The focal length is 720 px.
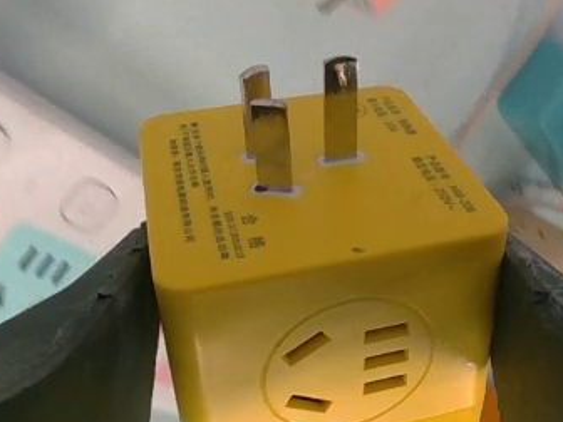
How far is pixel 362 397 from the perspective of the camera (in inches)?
5.07

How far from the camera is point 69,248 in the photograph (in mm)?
240

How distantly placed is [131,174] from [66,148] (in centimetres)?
2.5

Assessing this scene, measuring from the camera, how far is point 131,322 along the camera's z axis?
0.109 m

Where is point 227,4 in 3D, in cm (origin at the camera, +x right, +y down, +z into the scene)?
(-2.0, -7.7, 26.7)

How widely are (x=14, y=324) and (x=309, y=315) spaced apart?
43 millimetres

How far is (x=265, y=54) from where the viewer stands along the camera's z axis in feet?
0.939

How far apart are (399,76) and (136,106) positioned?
0.426 ft

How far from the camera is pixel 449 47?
343mm

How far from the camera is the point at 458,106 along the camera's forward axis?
365 millimetres

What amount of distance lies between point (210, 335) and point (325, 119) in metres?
0.045

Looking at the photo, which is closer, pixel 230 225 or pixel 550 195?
pixel 230 225

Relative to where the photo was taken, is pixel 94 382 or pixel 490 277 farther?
pixel 490 277

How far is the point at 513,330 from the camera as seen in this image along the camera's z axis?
0.384 ft

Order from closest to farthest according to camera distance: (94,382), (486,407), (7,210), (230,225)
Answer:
(94,382)
(230,225)
(7,210)
(486,407)

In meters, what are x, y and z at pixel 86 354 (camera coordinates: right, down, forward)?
(-0.024, 0.017, 0.092)

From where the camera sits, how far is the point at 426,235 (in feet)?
0.379

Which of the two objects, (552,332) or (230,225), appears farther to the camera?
(230,225)

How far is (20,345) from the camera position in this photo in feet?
0.301

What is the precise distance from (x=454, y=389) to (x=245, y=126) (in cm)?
6.2

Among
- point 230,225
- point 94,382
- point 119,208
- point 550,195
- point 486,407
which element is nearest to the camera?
point 94,382

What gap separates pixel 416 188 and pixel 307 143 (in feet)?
0.078

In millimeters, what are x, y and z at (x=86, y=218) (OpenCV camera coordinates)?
(-62, 2, 239)
